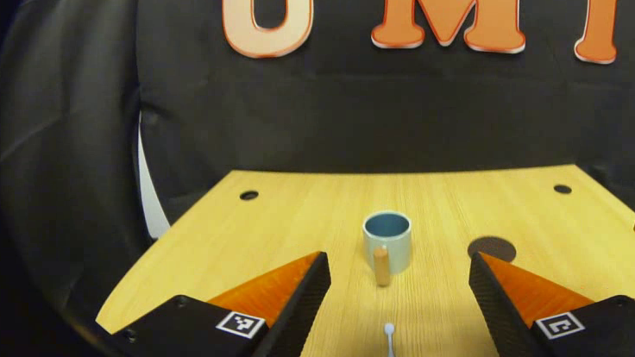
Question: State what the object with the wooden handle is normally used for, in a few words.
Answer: holding drinks

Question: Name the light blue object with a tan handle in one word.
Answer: cup

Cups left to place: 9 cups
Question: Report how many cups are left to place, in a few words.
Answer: 9 cups

Question: i need the depth for the table at x=211, y=242
(Unit: m) Format: JSON
Answer: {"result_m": 0.504}

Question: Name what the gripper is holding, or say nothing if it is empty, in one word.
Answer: nothing

